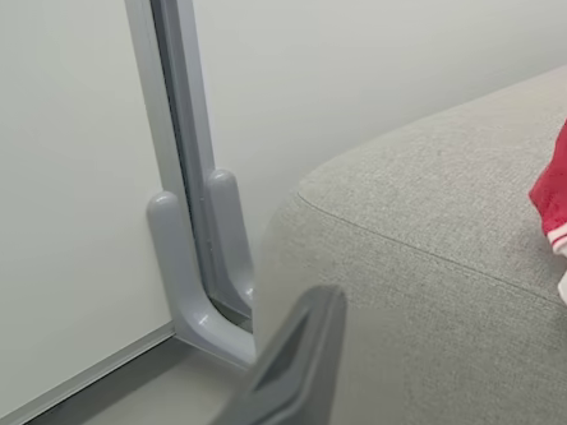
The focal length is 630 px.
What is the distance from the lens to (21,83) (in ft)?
2.08

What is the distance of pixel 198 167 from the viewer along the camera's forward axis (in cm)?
79.9

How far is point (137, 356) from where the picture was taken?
0.80 meters

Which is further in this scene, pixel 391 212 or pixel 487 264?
pixel 391 212

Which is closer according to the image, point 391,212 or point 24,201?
point 391,212

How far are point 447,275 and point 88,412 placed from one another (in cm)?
56.7

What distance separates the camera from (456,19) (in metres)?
1.04

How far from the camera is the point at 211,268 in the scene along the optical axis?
2.770 feet

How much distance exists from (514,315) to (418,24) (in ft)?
2.35

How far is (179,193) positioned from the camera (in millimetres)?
783

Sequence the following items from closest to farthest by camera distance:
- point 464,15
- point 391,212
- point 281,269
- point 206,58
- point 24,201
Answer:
point 391,212, point 281,269, point 24,201, point 206,58, point 464,15

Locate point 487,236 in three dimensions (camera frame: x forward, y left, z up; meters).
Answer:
(0.390, -0.129, -0.014)

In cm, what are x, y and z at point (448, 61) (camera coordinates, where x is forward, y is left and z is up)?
(105.7, -27.7, 26.2)

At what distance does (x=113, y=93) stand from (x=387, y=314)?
0.40 meters

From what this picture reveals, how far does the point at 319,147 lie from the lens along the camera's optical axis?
90.9cm

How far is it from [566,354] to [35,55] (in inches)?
20.71

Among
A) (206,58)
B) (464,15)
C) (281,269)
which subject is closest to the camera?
(281,269)

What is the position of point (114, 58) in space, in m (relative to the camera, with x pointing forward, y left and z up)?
(0.686, 0.154, 0.148)

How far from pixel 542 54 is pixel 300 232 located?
100.8cm

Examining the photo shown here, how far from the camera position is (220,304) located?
2.862 feet

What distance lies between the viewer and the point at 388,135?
0.57 m

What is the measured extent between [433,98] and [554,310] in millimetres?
774
